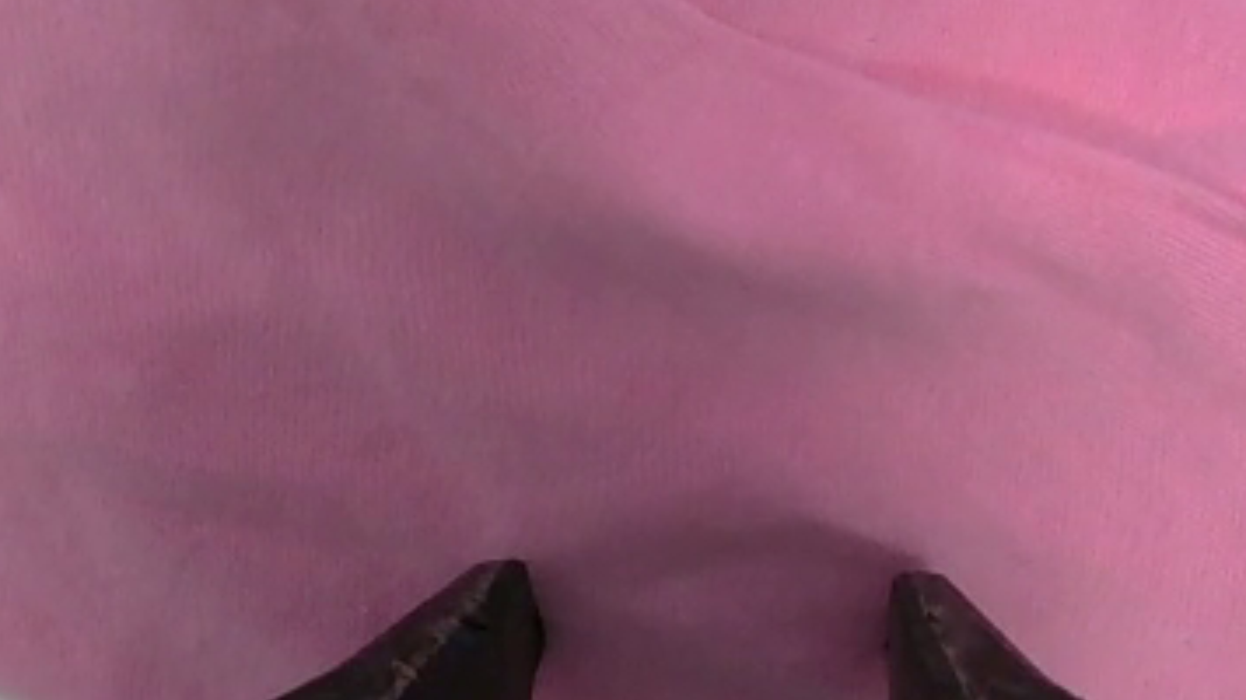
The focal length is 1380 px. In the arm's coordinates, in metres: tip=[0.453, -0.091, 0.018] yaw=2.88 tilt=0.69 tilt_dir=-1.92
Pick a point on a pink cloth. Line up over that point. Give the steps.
Pink cloth: pixel (1195, 120)
Spot straight below the gripper: (704, 596)
Error right in the picture ~ 0.051 m
Error up in the picture ~ 0.051 m
Picture right, in the arm's axes = (cos(yaw), sin(yaw)) = (cos(2.88), sin(2.88)) = (-0.966, 0.259)
Picture up, in the arm's axes = (-sin(yaw), cos(yaw)) = (-0.259, -0.966)
Move = error right * picture right + error up * picture up = 0.051 * (-0.966, 0.259) + 0.051 * (-0.259, -0.966) = (-0.062, -0.036) m
Goal = tip + move = (0.453, -0.091) + (-0.062, -0.036) = (0.391, -0.127) m
Distance to move = sqrt((-0.062)**2 + (-0.036)**2) = 0.072 m
Lined up already (within 0.02 m)? 0.072 >= 0.02, so no
